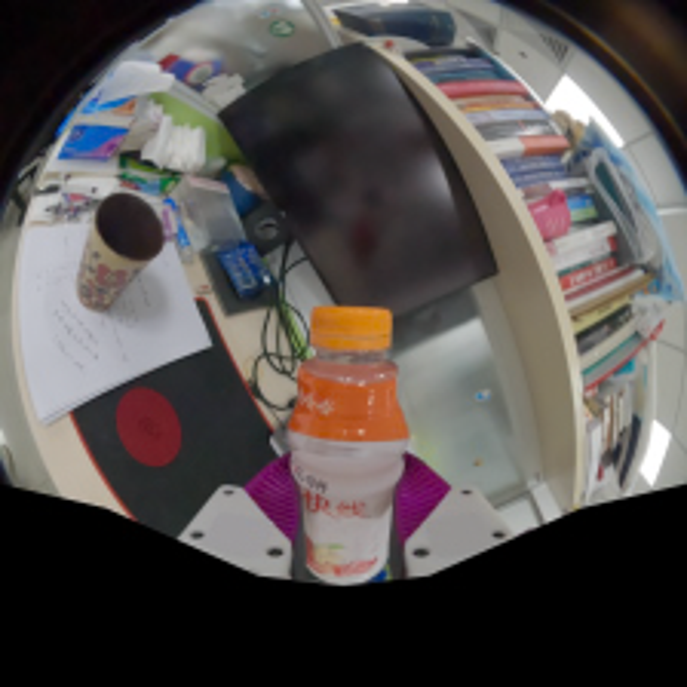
From the image, the width of the orange cap is estimated at 17 millimetres.
As the crow flies, the small plastic bottle at (351,446) to the orange cap at (354,326) is 46 millimetres.
Comparing how far the orange cap and the red circle are from the camera, the farther is the red circle.
The camera sees the small plastic bottle at a depth of 95 millimetres.
The laptop at (363,179) and the red circle at (173,427) are 456 millimetres apart.
